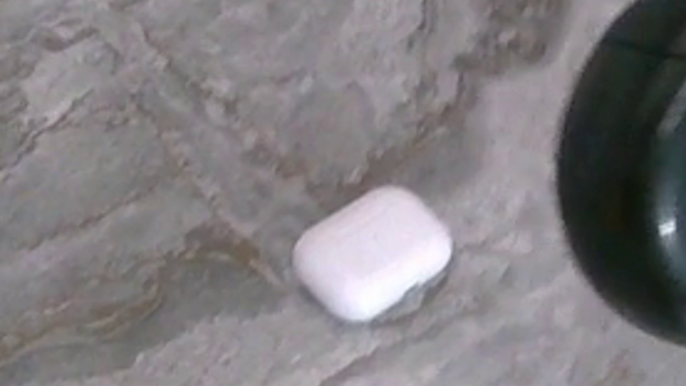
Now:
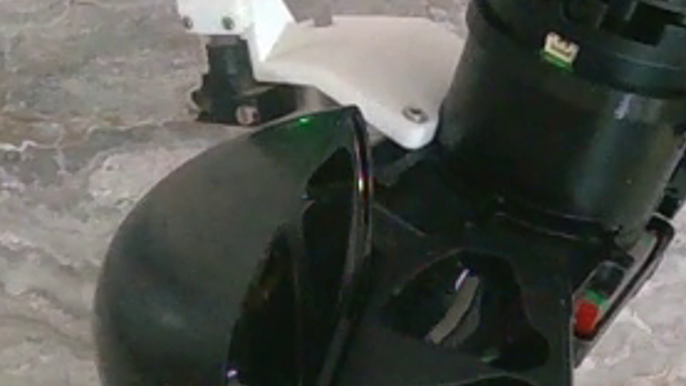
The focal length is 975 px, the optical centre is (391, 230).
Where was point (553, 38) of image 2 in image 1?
moved
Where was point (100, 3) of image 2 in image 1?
out of view
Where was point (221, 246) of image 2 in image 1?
moved
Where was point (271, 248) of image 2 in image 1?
moved
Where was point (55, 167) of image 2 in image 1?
out of view
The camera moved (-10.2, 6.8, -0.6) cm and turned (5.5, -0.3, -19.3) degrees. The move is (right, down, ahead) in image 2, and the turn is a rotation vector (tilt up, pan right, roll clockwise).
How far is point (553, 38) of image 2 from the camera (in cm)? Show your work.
Match in image 1: it moved, so can't triangulate
Depth ≈ 18.0 cm
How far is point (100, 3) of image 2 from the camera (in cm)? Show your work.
Match in image 1: out of view, so can't triangulate
Depth ≈ 38.0 cm
